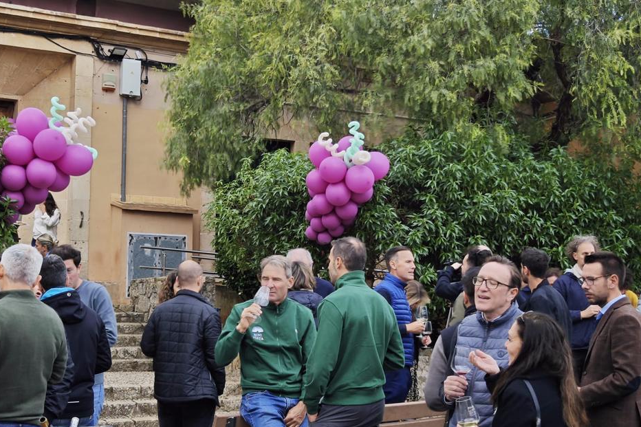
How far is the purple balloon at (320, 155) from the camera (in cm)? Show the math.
Endpoints: (313, 165), (329, 151)
True size ≈ 25.2 cm
Size in the image = √((329 - 313)² + (165 - 151)²) = 21 px
Focal length ≈ 820 px
Depth = focal length × true size / size in the image = 820 × 25.2 / 21 = 984.0 cm
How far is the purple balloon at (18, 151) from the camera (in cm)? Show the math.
Endpoints: (1, 149), (33, 149)
True size ≈ 31.1 cm
Size in the image = 33 - 1 = 32 px
Depth = focal length × true size / size in the image = 820 × 31.1 / 32 = 796.9 cm
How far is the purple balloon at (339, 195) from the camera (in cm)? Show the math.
Endpoints: (325, 193), (350, 193)
True size ≈ 29.7 cm
Size in the image = 350 - 325 = 25 px
Depth = focal length × true size / size in the image = 820 × 29.7 / 25 = 974.2 cm
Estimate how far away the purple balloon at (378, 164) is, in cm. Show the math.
Endpoints: (377, 151), (377, 180)
True size ≈ 34.3 cm
Size in the image = 180 - 151 = 29 px
Depth = focal length × true size / size in the image = 820 × 34.3 / 29 = 969.9 cm
